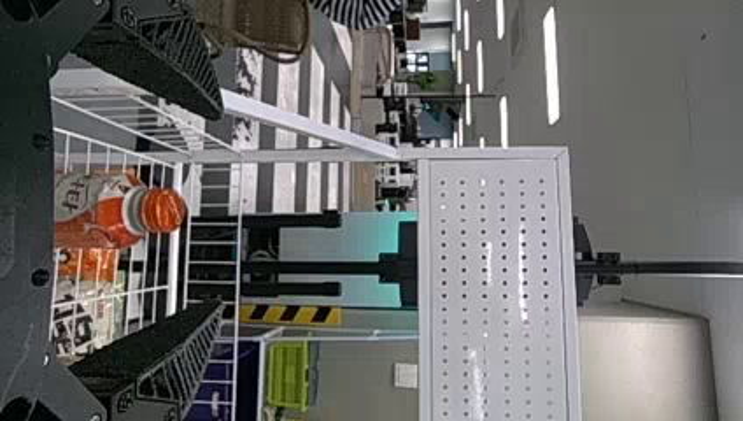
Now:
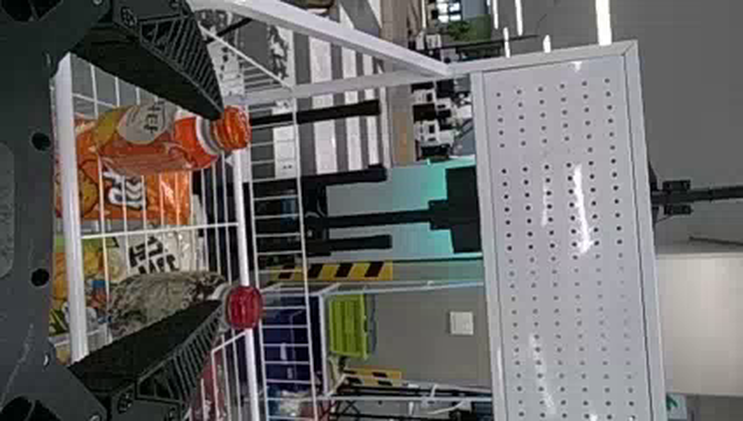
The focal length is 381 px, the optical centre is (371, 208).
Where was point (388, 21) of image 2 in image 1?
[358, 66]
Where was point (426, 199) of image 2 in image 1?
[377, 251]
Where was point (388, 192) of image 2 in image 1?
[340, 239]
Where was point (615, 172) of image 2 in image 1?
[545, 268]
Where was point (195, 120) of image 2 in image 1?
[122, 200]
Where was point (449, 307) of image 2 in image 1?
[394, 359]
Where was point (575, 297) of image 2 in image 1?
[504, 388]
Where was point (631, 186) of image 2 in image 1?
[559, 282]
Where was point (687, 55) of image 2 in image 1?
[621, 133]
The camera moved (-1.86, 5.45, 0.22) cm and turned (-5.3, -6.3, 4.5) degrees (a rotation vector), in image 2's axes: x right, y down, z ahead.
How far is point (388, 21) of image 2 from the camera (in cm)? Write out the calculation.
Same point in image 1: (358, 66)
Lens distortion: small
With the camera's turn undone = (358, 66) rotated by (5.3, 6.3, -4.5) degrees = (387, 24)
Disparity in y = 24 − 21 = 3 px, too small to triangulate
Depth by eye ≈ 641.2 cm
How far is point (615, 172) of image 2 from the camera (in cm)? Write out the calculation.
Same point in image 1: (545, 268)
Lens distortion: small
With the camera's turn undone = (545, 268) rotated by (5.3, 6.3, -4.5) degrees = (600, 219)
Disparity in y = 219 − 172 = 47 px
Pixels from centre = 219 − 208 = 11 px
Depth = (focal length × move down − pixels from centre × move ahead) ÷ disparity = (381 × 5.45 − 11 × 0.22) ÷ 47 = (2076.45 − 2.42) ÷ 47 = 2074.03 ÷ 47 = 44.1 cm
